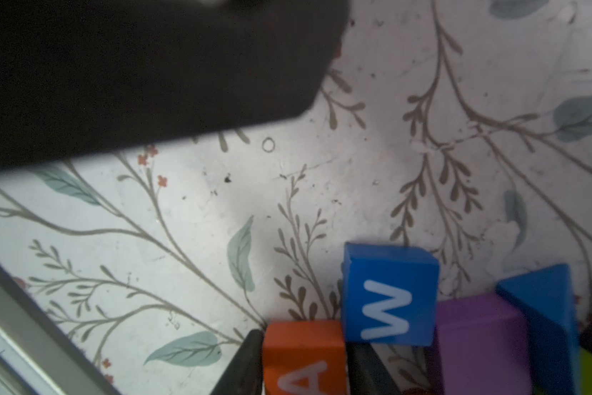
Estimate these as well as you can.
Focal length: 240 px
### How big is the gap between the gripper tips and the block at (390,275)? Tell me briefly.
Distance from the claw tips to the block at (390,275) is estimated at 4.4 centimetres.

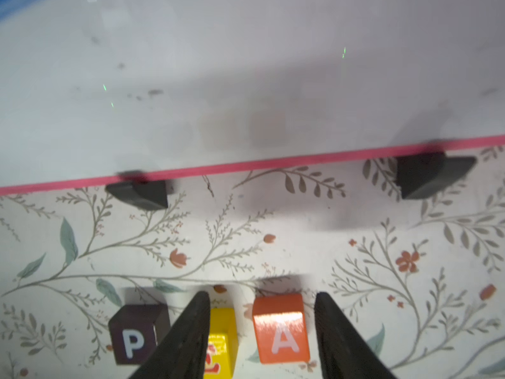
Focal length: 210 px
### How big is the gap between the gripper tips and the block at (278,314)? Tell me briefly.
Distance from the claw tips to the block at (278,314) is estimated at 3.0 centimetres.

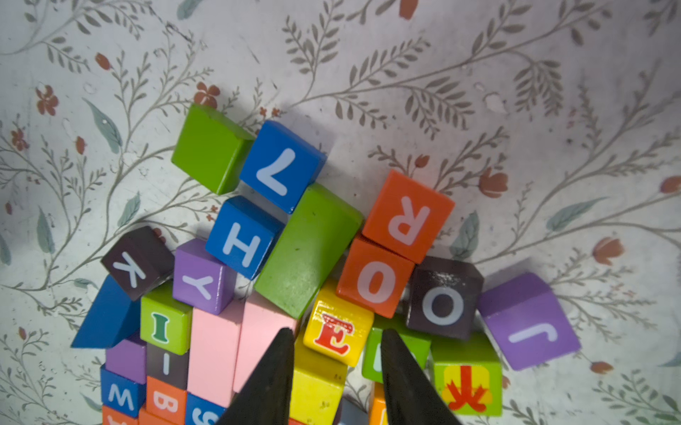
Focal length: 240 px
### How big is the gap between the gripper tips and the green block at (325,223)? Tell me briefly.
Distance from the claw tips to the green block at (325,223) is estimated at 4.7 centimetres.

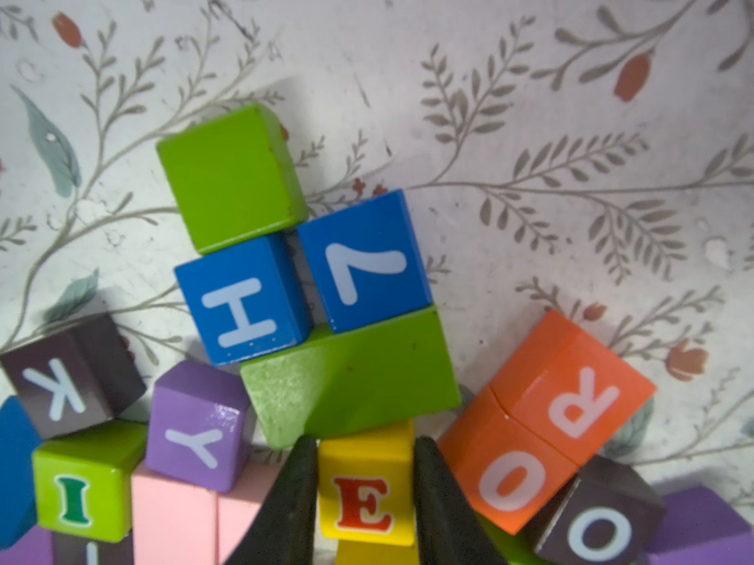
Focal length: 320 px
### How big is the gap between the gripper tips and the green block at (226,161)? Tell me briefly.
Distance from the claw tips to the green block at (226,161) is estimated at 8.8 centimetres.

